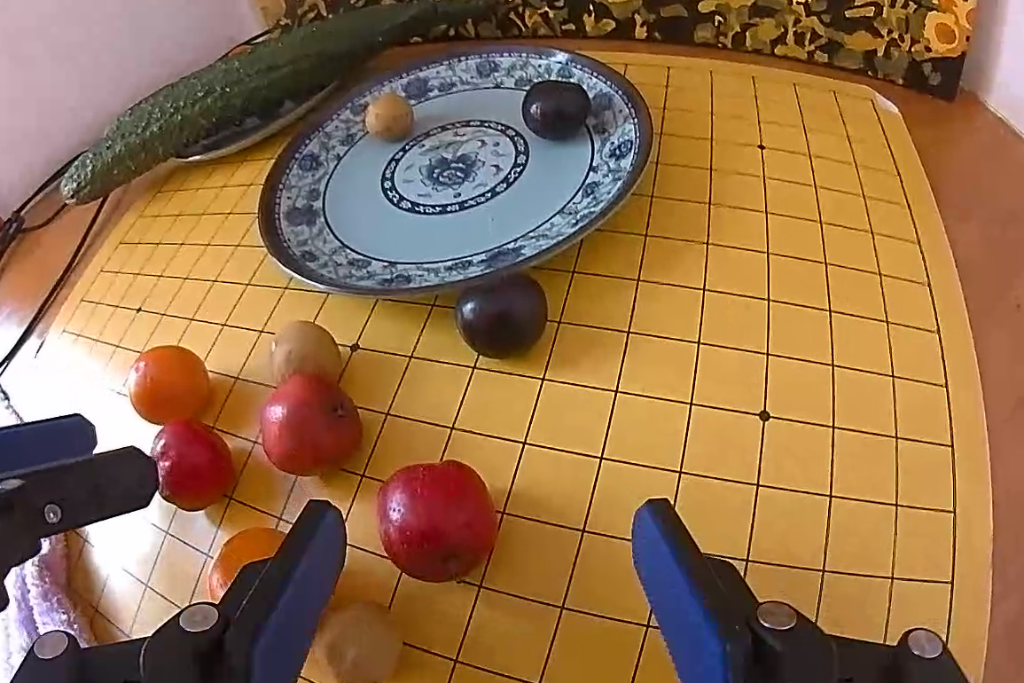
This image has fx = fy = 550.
Is the apple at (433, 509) narrow enough to fit between fingers with a 50 mm opening? Return a boolean.

True

To get the large blue-and-white patterned plate at (468, 201) over to the apple, would it have to move closer to the camera or farther from the camera?

closer

For reaching the apple, does the large blue-and-white patterned plate at (468, 201) go up or down in the picture?

down

